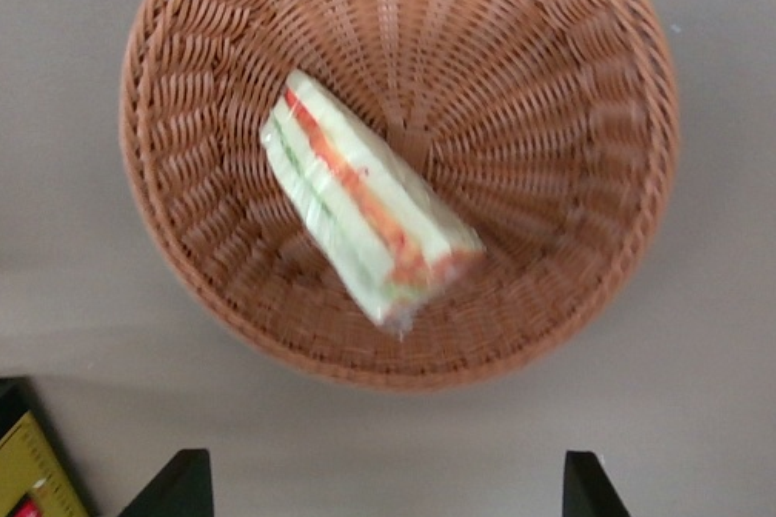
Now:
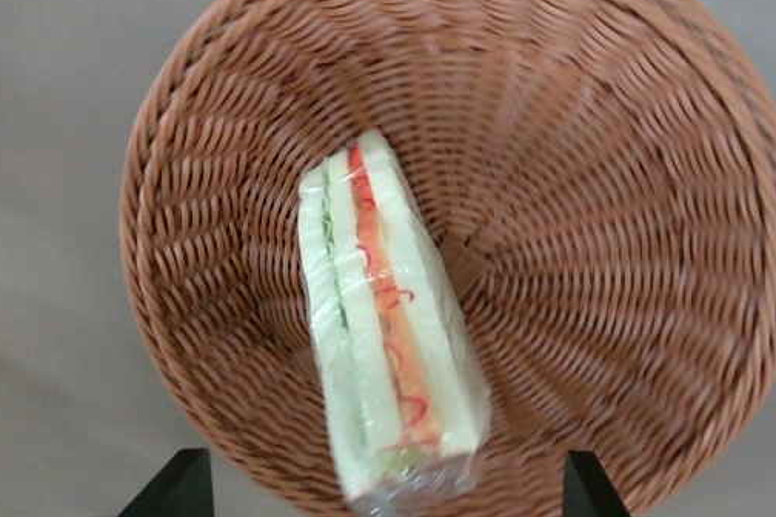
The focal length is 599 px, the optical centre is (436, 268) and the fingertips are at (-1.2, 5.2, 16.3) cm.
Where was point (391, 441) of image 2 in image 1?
[389, 269]
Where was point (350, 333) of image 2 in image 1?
[332, 214]
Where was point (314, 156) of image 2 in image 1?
[262, 113]
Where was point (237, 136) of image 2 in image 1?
[199, 124]
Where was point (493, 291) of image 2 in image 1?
[443, 155]
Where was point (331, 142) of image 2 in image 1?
[269, 96]
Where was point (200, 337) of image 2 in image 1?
[246, 291]
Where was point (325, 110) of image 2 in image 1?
[253, 73]
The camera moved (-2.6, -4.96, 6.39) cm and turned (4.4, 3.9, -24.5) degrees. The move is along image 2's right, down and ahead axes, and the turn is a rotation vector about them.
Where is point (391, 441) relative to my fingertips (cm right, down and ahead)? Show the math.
Same point in image 1: (389, 269)
Lens distortion: small
Corrected for the turn = (389, 269) rotated by (-4.4, -3.9, 24.5) degrees = (343, 285)
Shift in y = 285 - 441 = -156 px
Pixels from centre = 285 - 268 = 17 px
Depth = (focal length * move down - pixels from centre * move ahead) / shift = (599 * (-4.96) - 17 * 6.39) / (-156) = (-2971.04 - 108.63) / (-156) = -3079.67 / (-156) = 19.7 cm
Right of the camera = (x - centre x) * depth / focal length = (391 - 436) * 19.7 / 599 = -1.5 cm
Down from the camera = (y - centre y) * depth / focal length = (441 - 268) * 19.7 / 599 = 5.7 cm
Offset = (right, down, depth) - fingertips = (-1.5, 5.7, 19.7) - (-1.2, 5.2, 16.3) = (-0.3, 0.5, 3.4) cm
If I closed now, would that point be between the fingertips? no
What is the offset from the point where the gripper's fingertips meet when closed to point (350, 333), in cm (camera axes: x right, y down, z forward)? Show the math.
Same point in image 1: (332, 214)
Lens distortion: small
Corrected for the turn = (332, 214) rotated by (-4.4, -3.9, 24.5) degrees = (314, 211)
Shift in y = 211 - 333 = -122 px
Pixels from centre = 211 - 268 = -57 px
Depth = (focal length * move down - pixels from centre * move ahead) / shift = (599 * (-4.96) - (-57) * 6.39) / (-122) = (-2971.04 - (-364.23)) / (-122) = -2606.81 / (-122) = 21.4 cm
Right of the camera = (x - centre x) * depth / focal length = (350 - 436) * 21.4 / 599 = -3.1 cm
Down from the camera = (y - centre y) * depth / focal length = (333 - 268) * 21.4 / 599 = 2.3 cm
Offset = (right, down, depth) - fingertips = (-3.1, 2.3, 21.4) - (-1.2, 5.2, 16.3) = (-1.9, -2.9, 5.1) cm
If I closed now, would that point be between the fingertips? no
